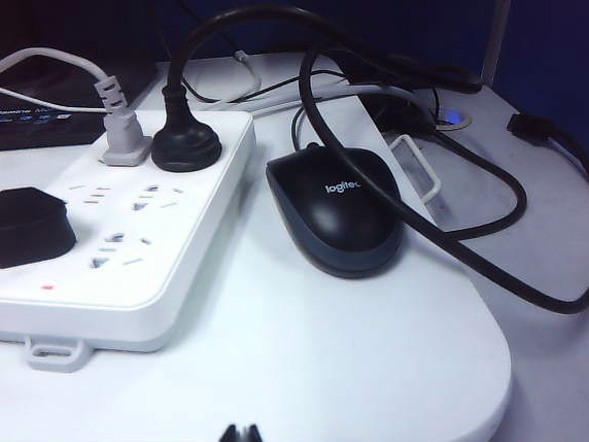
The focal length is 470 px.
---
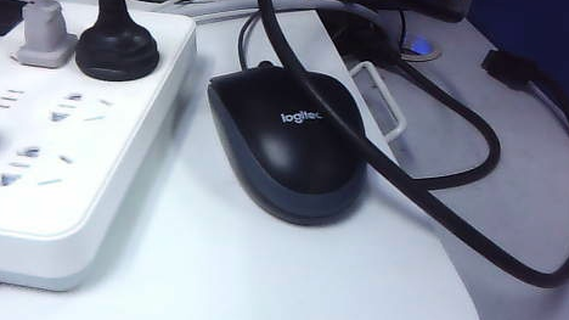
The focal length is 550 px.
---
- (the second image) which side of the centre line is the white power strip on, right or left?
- Left.
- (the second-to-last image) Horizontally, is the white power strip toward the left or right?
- Left.
